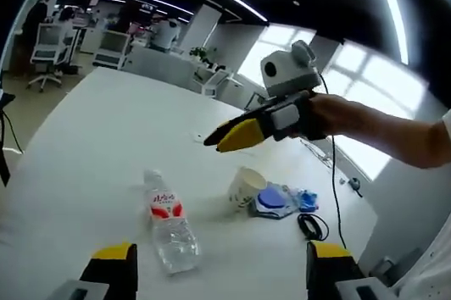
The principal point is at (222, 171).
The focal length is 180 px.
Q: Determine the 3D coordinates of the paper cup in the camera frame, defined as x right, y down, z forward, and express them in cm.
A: 4.8, 4.3, 34.9
